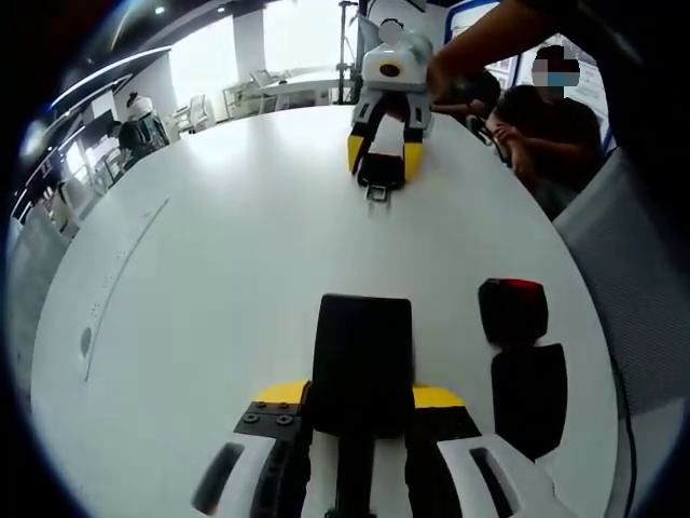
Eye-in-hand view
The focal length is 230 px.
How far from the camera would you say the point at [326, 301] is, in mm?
114
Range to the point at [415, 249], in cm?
18.3
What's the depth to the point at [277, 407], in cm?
7.9
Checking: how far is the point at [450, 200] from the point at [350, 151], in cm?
12.7
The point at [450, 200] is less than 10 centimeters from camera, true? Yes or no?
no
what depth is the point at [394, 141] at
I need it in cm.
32.3
